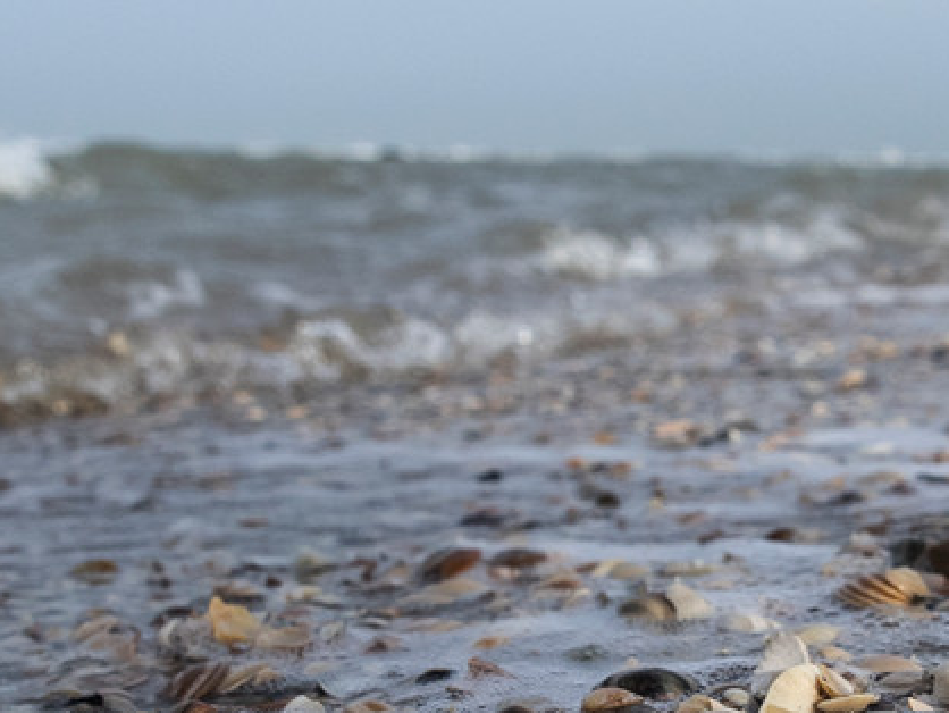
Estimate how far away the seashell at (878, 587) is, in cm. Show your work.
Endpoints: (837, 590), (930, 590)
True span ≈ 3.3 cm
Span in the image = 930 − 837 = 93 px
Focal length ≈ 1840 px
Depth = focal length × true span ÷ span in the image = 1840 × 3.3 ÷ 93 = 65.3 cm
